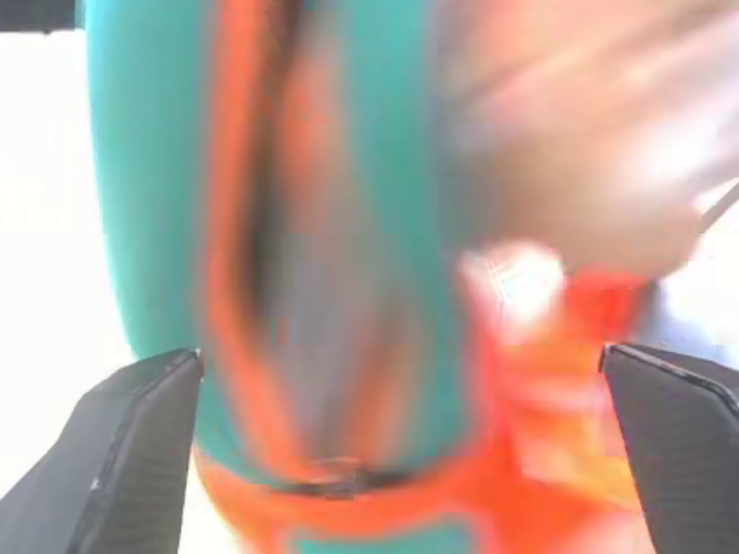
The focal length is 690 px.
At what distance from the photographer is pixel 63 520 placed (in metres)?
0.059

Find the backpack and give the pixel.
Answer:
(276, 161)

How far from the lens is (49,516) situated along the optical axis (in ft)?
0.194

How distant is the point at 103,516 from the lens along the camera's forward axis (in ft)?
0.199

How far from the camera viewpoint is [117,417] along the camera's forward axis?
0.234 feet

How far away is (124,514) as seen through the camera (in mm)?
65

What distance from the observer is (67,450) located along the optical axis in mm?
67
